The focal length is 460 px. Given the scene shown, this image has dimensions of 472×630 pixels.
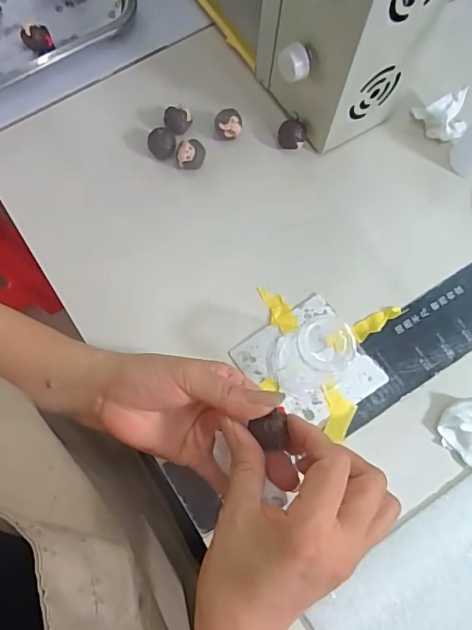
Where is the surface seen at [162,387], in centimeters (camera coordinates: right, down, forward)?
(-4.4, 4.5, 27.4)

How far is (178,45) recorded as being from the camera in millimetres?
482

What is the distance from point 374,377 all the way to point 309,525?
0.178 m

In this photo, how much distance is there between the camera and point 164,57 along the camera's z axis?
1.561 ft

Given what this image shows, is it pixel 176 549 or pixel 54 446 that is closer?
pixel 54 446

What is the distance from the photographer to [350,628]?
30.5 cm

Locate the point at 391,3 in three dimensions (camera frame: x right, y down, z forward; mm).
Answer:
(100, -201, 318)

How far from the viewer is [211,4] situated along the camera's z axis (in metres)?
0.492

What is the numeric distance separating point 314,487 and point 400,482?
152 millimetres

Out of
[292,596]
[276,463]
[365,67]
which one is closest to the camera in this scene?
[292,596]

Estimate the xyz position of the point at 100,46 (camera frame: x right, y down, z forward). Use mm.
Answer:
(-133, -258, 461)

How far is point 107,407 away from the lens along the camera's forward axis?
288 millimetres

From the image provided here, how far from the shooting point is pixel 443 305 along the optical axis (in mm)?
396

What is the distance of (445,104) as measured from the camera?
1.431ft

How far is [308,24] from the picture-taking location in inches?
14.70

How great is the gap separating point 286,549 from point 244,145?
0.350 meters

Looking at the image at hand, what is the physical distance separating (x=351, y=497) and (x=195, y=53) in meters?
0.446

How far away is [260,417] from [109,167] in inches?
11.45

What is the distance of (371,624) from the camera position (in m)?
0.307

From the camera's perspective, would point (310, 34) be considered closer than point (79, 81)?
Yes

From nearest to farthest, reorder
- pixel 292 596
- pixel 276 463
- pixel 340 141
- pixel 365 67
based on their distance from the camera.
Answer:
pixel 292 596 < pixel 276 463 < pixel 365 67 < pixel 340 141

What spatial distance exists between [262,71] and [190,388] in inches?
12.97

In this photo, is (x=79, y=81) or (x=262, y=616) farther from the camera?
(x=79, y=81)
